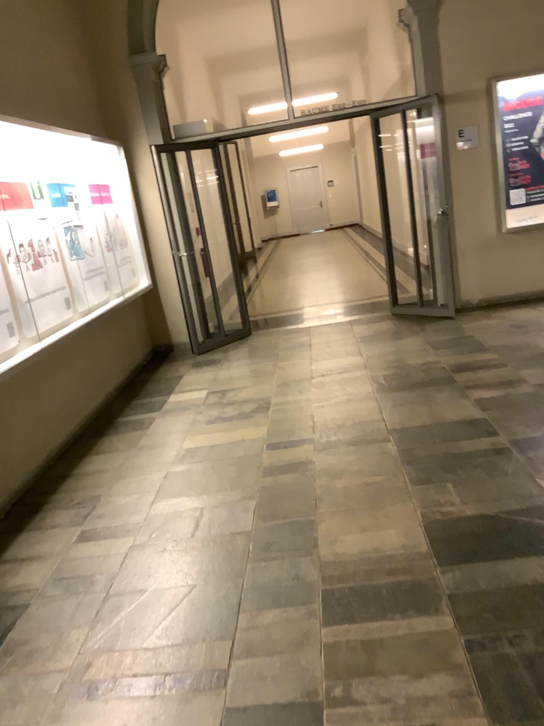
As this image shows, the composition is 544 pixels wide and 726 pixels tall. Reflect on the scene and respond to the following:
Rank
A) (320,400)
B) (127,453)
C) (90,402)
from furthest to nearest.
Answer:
(90,402) → (320,400) → (127,453)

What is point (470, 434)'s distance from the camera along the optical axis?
343 centimetres

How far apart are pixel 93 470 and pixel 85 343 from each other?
1264mm

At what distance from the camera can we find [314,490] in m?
3.10

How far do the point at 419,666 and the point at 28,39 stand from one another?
468 cm

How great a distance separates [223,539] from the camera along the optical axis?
110 inches

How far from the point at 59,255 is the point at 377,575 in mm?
3324

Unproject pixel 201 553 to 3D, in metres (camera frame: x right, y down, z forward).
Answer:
(-0.31, 0.88, 2.71)

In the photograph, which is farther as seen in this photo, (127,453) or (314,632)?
(127,453)

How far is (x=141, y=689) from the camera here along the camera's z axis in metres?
1.97

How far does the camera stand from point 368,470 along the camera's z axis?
10.5ft

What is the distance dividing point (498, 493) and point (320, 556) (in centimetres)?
89

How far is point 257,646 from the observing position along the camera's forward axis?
2.08 m

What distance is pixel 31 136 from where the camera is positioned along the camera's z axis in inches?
170

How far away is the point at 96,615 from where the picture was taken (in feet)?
7.84

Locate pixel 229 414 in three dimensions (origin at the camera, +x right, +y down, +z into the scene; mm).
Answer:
(-298, 427, 4395)

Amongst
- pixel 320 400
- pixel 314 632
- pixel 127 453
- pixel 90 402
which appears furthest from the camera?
pixel 90 402

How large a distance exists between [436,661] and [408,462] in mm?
1399

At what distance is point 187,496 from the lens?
3.27 meters

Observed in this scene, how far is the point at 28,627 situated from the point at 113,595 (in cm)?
34

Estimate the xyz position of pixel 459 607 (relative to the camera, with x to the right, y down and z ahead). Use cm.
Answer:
(65, 87, 210)

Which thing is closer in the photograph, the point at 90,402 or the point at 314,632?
the point at 314,632
